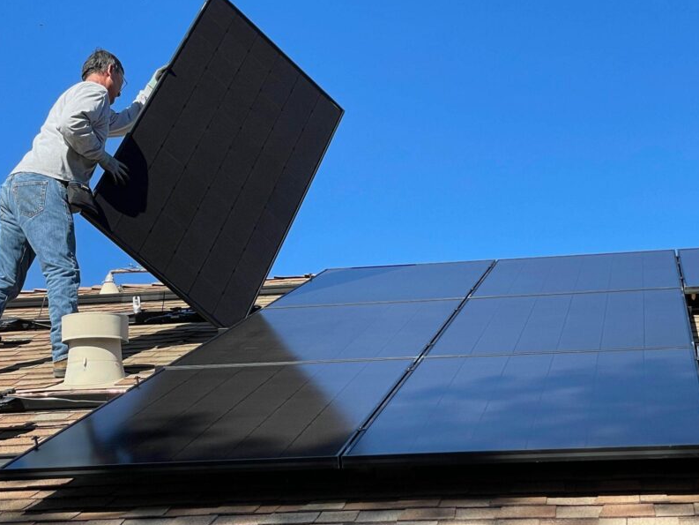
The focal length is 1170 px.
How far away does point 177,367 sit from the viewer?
657 centimetres

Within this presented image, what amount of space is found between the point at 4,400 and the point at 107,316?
2.79 feet

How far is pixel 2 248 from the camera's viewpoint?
325 inches

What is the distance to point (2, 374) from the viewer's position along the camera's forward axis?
8.36m

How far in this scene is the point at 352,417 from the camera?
511 centimetres

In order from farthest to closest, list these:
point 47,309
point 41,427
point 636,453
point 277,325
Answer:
point 47,309 → point 277,325 → point 41,427 → point 636,453

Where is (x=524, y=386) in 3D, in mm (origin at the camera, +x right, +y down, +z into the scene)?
(785, 560, 5259)

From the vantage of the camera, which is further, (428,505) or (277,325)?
(277,325)

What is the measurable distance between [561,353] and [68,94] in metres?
4.00

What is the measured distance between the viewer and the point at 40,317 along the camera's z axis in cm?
1125

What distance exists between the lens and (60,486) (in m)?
5.36

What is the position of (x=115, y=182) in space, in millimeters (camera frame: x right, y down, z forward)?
(-1537, -528, 7653)

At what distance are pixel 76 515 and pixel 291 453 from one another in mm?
1009

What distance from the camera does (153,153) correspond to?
798cm

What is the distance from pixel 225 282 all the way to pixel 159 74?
160cm

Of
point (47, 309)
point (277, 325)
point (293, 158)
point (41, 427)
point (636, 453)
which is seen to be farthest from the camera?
point (47, 309)

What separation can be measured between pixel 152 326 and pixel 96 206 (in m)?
2.72

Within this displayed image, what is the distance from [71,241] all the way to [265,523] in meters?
3.88

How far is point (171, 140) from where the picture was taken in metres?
8.17

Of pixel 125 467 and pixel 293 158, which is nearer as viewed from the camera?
pixel 125 467

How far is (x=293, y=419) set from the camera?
518 centimetres

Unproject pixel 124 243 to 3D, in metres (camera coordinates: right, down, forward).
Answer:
(-1.44, -0.12, 7.46)

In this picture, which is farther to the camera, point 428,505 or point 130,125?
point 130,125
